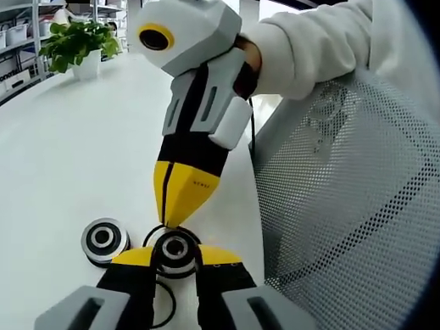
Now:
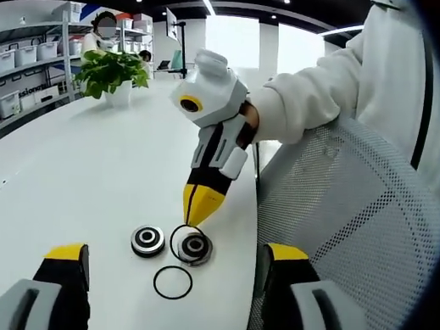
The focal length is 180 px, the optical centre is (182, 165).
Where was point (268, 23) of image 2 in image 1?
out of view
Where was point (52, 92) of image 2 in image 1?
[23, 77]
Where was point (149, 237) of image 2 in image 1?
[105, 238]
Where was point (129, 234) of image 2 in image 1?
[80, 235]
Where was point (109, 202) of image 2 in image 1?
[61, 189]
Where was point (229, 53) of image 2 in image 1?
hidden
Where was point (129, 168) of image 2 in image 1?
[88, 143]
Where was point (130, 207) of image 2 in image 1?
[85, 194]
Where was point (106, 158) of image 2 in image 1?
[64, 134]
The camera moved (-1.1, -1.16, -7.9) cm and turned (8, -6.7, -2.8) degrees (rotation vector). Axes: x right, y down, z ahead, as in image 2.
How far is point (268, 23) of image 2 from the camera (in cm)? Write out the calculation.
Same point in image 1: out of view, so can't triangulate
Estimated depth ≈ 366.1 cm
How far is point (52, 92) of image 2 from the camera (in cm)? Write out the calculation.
Same point in image 1: (23, 77)
Lens distortion: too large to triangulate
Estimated depth ≈ 191.9 cm
